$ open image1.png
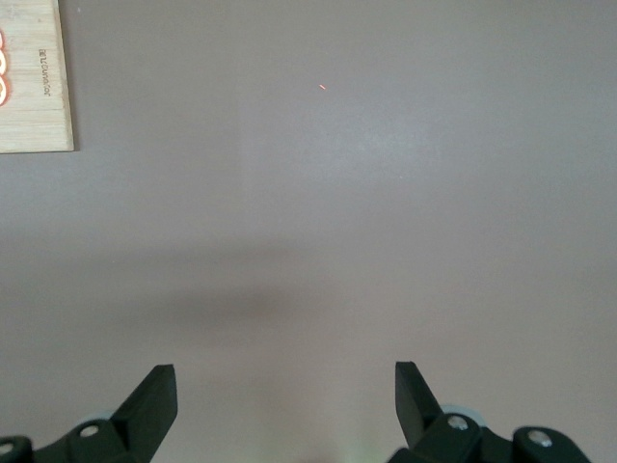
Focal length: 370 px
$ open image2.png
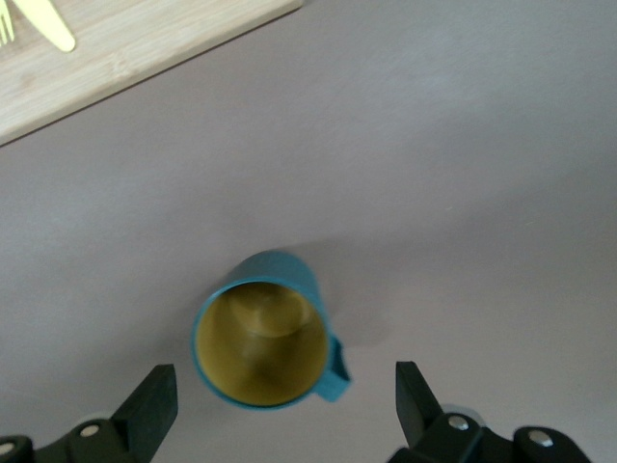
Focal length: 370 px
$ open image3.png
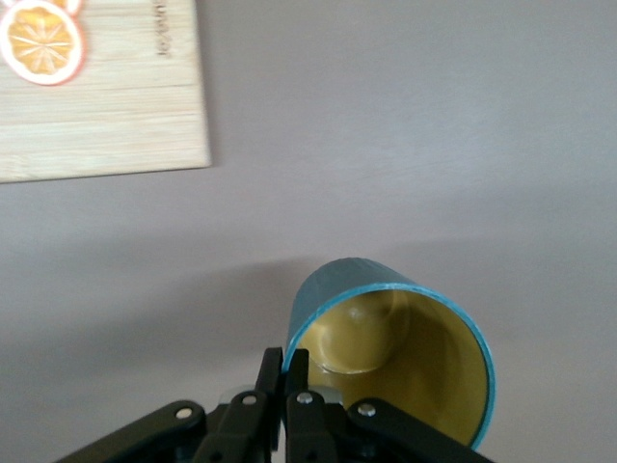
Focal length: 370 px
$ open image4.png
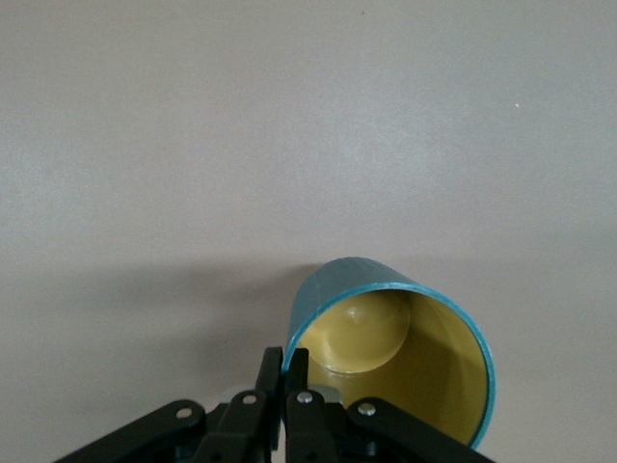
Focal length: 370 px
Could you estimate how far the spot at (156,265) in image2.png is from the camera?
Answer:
Roughly 303 millimeters from the viewpoint.
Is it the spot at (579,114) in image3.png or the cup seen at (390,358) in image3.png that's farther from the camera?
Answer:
The more distant is the spot at (579,114) in image3.png.
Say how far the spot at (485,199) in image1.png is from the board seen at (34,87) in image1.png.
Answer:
They're about 752 millimeters apart.
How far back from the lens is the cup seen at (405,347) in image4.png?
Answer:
Depth: 214 millimeters.
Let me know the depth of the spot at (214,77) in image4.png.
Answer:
Roughly 278 millimeters from the viewpoint.
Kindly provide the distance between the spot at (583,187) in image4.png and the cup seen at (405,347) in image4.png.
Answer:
approx 208 millimeters
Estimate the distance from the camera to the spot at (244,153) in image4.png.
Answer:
The depth is 283 millimeters.
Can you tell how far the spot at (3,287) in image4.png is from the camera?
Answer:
Depth: 283 millimeters.
